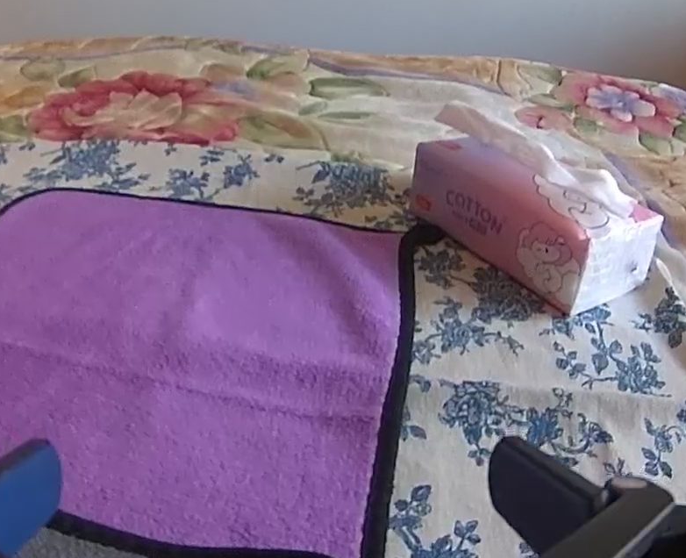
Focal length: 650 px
Q1. Estimate how far from the lens the pink tissue pack at x=528, y=241 is.
A: 39.1 cm
B: 6.8 cm
C: 21.8 cm
D: 12.2 cm
A1. A

Q2. Is the surface at x=270, y=25 nearer to the point the photo was taken from than the surface at x=436, y=261?
A: Yes
B: No
A2. B

Q3. What's the range from the camera to the surface at x=125, y=459?
A: 2.9 cm
B: 6.0 cm
C: 12.1 cm
D: 24.5 cm
A3. D

Q4. Estimate how far from the lens the surface at x=569, y=51 is.
A: 438.4 cm
B: 159.7 cm
C: 726.3 cm
D: 264.6 cm
A4. B

Q5. what depth is the surface at x=510, y=140 at
A: 39.7 cm
B: 86.3 cm
A5. A

Q6. For this photo, is the surface at x=382, y=163 or the surface at x=625, y=541 closer to the camera?
A: the surface at x=625, y=541
B: the surface at x=382, y=163
A6. A

